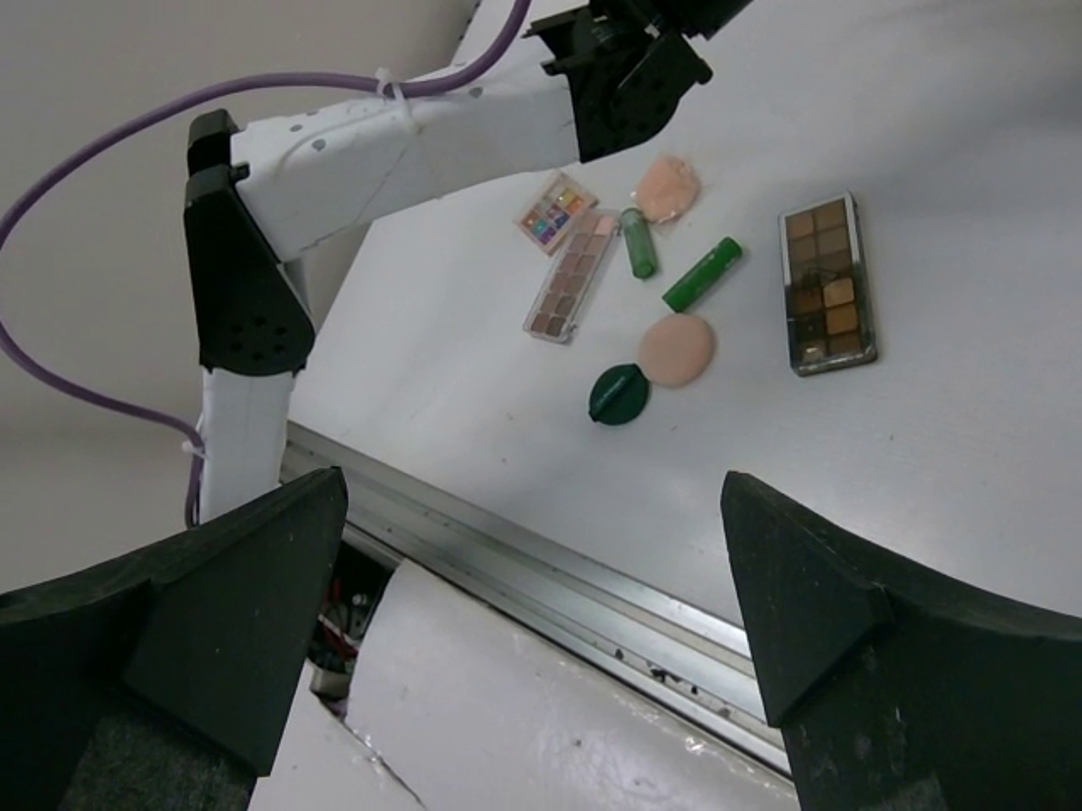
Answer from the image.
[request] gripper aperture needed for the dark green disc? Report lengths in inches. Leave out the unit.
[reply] 1.9
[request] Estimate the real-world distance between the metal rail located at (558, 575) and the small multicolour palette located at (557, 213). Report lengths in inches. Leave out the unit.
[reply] 13.7
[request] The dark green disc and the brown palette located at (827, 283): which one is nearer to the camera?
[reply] brown palette
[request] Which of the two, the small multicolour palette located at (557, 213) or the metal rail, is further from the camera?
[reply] small multicolour palette
